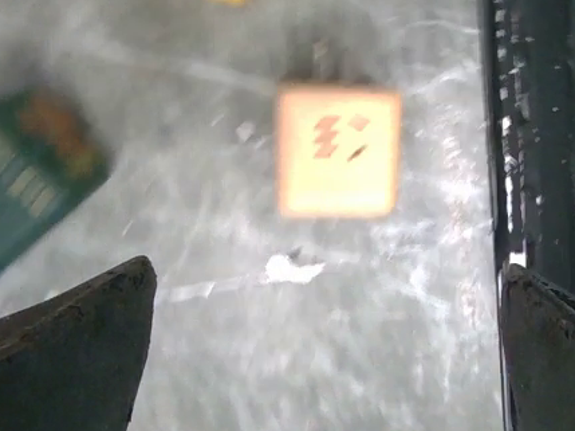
What's the actual width across the tan cube plug @ (338, 121)? Use inches. No need to be exact. Answer: 2
